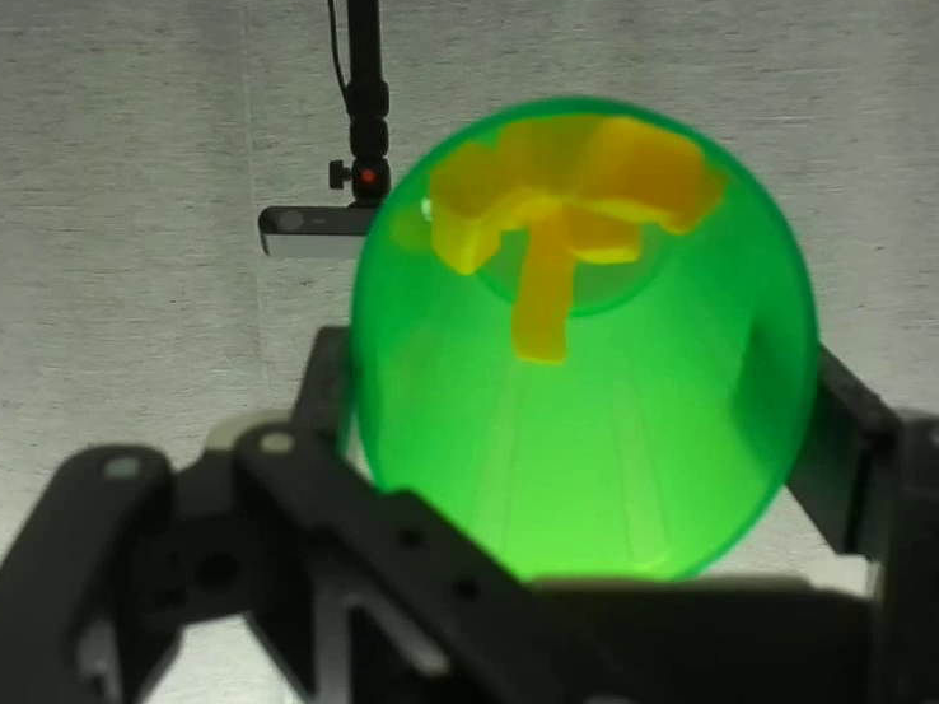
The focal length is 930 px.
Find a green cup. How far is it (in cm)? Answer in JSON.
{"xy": [597, 450], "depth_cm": 16.8}
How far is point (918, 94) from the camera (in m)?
1.00
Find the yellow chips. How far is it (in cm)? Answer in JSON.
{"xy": [573, 181], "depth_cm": 16.1}
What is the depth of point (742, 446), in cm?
15.5
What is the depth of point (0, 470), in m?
1.04
